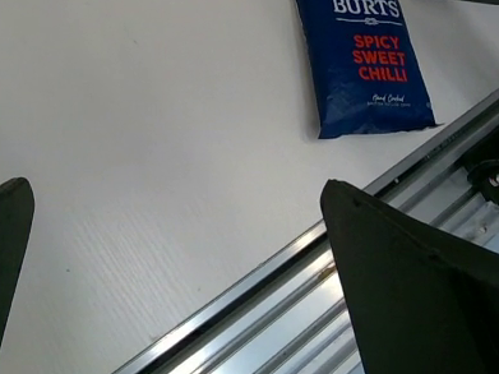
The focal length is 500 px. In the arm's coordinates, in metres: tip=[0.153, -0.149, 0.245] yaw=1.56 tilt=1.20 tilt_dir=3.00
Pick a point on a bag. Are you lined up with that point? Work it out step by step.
Bag: at (370, 88)
Spot straight below the gripper: (83, 245)
Gap right in the image ≈ 0.246 m
Gap up in the image ≈ 0.145 m
Image right, in the arm's axes = (cos(yaw), sin(yaw)) = (cos(1.56), sin(1.56)) = (0.011, 1.000)
Image up, in the arm's axes = (-sin(yaw), cos(yaw)) = (-1.000, 0.011)
Move = gap right × image right + gap up × image up = 0.246 × (0.011, 1.000) + 0.145 × (-1.000, 0.011) = (-0.142, 0.248) m
New position = tip + move = (0.153, -0.149) + (-0.142, 0.248) = (0.011, 0.099) m
Distance to move = √((-0.142)² + 0.248²) = 0.286 m
Lined up (within 0.02 m)? 0.286 ≥ 0.02, so no
